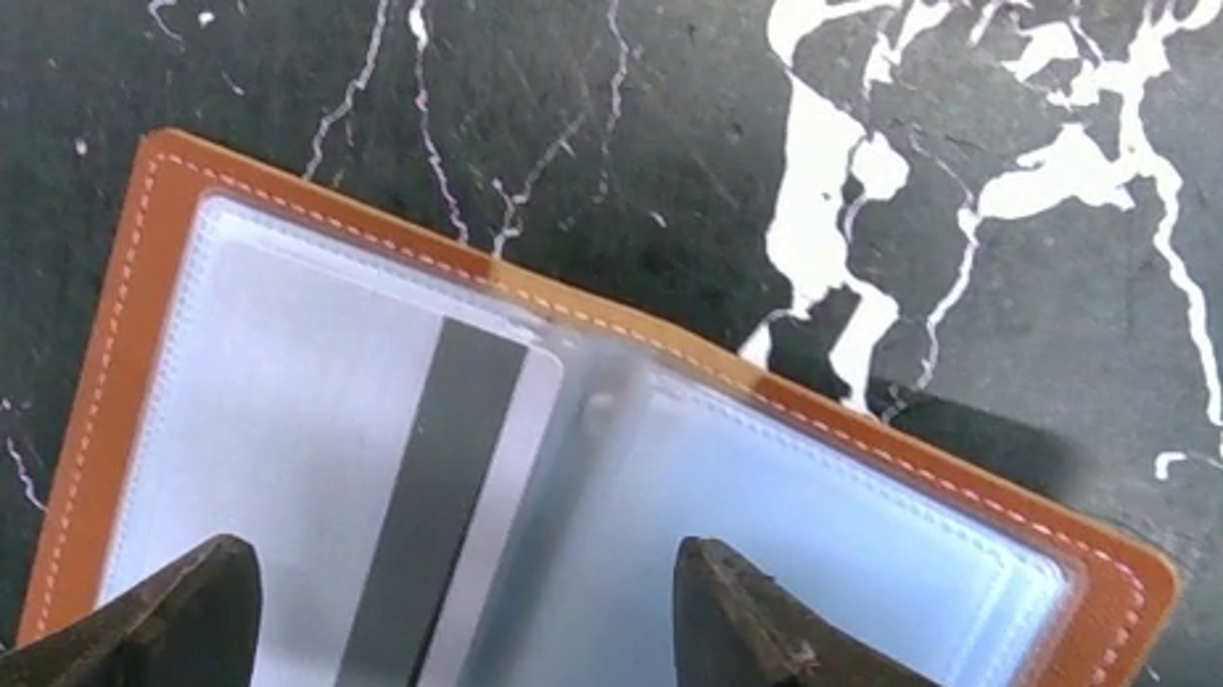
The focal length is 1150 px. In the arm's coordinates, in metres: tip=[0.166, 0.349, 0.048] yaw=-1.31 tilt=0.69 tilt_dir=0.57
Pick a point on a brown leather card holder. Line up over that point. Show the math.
Brown leather card holder: pixel (162, 236)
Where the gripper would land: (496, 517)
Error right in the picture ≈ -0.053 m
Error up in the picture ≈ 0.041 m
Picture right, in the arm's axes = (cos(yaw), sin(yaw)) = (cos(-1.31), sin(-1.31)) = (0.258, -0.966)
Picture up, in the arm's axes = (-sin(yaw), cos(yaw)) = (0.966, 0.258)
Move = error right × picture right + error up × picture up = -0.053 × (0.258, -0.966) + 0.041 × (0.966, 0.258) = (0.026, 0.062) m
Target = tip + move = (0.166, 0.349) + (0.026, 0.062) = (0.192, 0.411) m
Distance to move = √(0.026² + 0.062²) = 0.067 m
Lined up already (within 0.02 m)? 0.067 ≥ 0.02, so no
